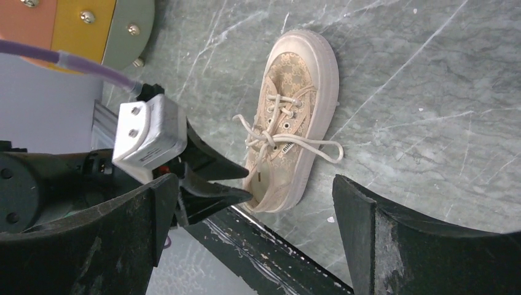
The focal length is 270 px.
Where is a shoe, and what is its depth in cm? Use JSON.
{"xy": [299, 91], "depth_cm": 32.7}
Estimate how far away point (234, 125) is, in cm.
45.5
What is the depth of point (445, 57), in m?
0.279
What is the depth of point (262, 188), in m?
0.342
